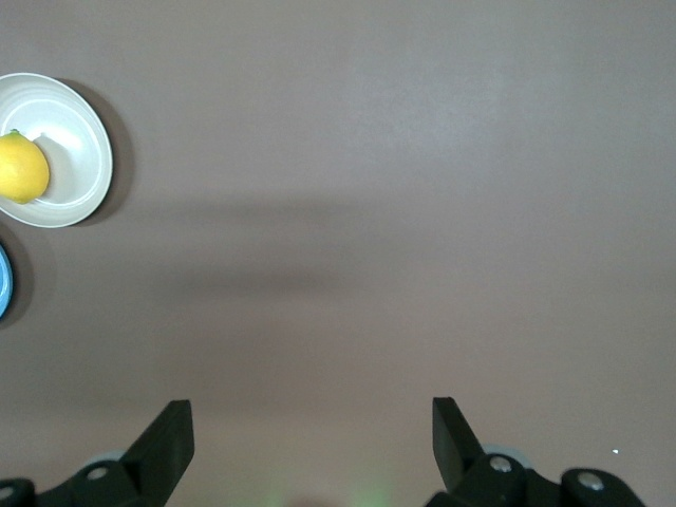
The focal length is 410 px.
[request] The beige-pink plate @ (78,144) — depth? A rough figure will do.
[reply] 55 cm.
[request] How distant is the spot at pixel (231,193) from the yellow lemon @ (21,166)? A rough figure will do.
[reply] 26 cm.
[request] depth of the spot at pixel (231,193)
A rough figure will do.
[reply] 57 cm.
